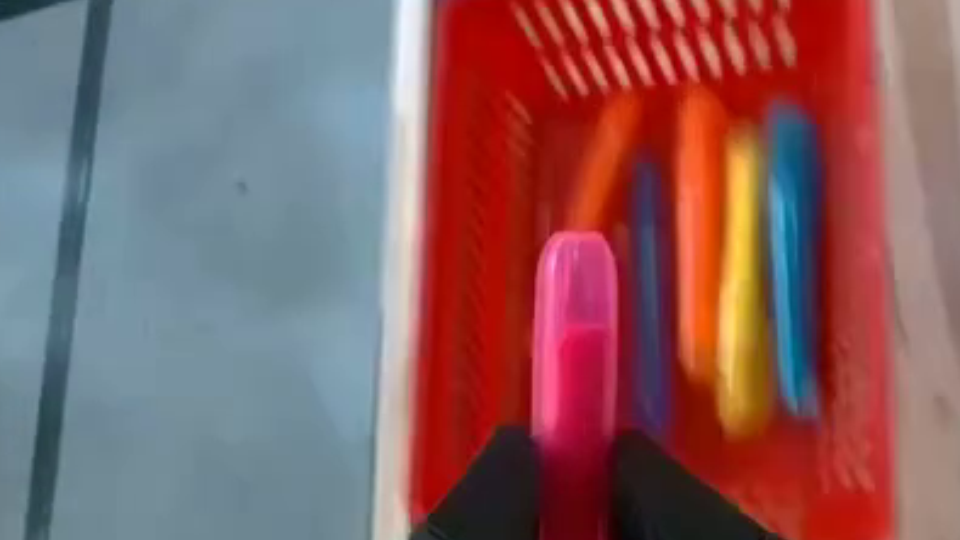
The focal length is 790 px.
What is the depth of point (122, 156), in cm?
158.1
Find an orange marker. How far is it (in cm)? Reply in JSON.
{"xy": [703, 113], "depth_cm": 23.3}
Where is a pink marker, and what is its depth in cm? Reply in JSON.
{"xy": [579, 276], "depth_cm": 10.0}
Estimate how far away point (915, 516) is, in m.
0.203
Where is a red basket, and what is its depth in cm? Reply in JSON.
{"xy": [735, 10], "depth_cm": 21.8}
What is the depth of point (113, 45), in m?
1.660
